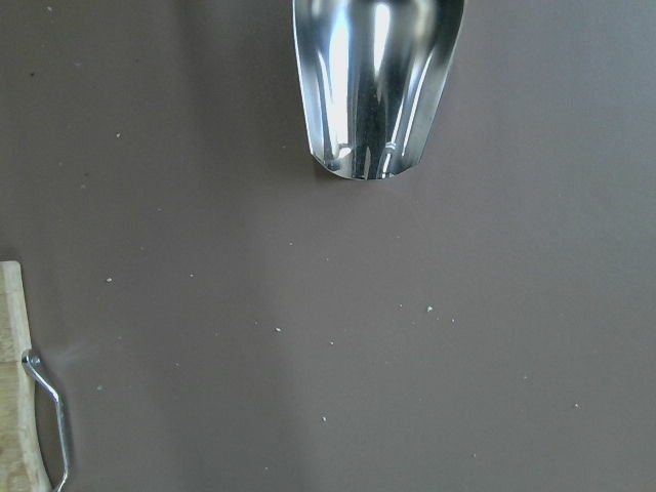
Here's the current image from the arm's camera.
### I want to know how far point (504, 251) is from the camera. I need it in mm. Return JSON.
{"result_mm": 314}

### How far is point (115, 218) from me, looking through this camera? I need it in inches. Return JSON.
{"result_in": 12.4}

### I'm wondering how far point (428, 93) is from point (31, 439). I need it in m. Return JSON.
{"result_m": 0.341}

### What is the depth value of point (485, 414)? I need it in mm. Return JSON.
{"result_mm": 323}

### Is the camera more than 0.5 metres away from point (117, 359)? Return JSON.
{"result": false}

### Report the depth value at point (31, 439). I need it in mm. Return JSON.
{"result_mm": 315}

